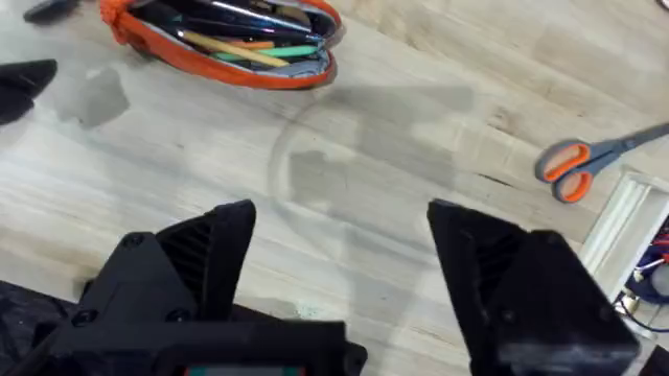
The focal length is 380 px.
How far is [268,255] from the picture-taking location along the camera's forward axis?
48.5cm

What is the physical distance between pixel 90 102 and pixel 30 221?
0.533 ft

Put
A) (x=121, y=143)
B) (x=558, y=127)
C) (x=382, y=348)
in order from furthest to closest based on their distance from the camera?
(x=382, y=348) → (x=558, y=127) → (x=121, y=143)

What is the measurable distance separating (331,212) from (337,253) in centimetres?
5.5

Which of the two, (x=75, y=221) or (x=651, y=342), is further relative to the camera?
(x=651, y=342)

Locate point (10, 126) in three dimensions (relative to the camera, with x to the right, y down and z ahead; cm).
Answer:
(-37.1, -6.3, 43.2)

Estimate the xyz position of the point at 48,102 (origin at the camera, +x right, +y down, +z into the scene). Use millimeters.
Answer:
(-327, -90, 429)

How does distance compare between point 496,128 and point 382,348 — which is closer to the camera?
point 496,128

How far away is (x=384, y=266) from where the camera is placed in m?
0.50

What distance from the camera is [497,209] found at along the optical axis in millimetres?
493

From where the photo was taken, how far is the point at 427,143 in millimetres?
469

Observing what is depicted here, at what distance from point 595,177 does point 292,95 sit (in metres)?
0.40

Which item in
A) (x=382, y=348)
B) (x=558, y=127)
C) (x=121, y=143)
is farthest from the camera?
(x=382, y=348)

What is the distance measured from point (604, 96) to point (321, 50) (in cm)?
35.4

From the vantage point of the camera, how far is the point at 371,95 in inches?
17.85

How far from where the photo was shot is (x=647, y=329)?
53.8cm

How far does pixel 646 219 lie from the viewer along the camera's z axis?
48.2cm

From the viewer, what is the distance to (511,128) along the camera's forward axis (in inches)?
18.59

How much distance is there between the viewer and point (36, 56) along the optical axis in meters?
0.42

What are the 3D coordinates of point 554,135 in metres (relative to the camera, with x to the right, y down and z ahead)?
(0.269, -0.059, 0.477)

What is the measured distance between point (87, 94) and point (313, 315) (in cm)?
38.1

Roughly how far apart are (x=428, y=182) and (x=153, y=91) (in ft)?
1.12
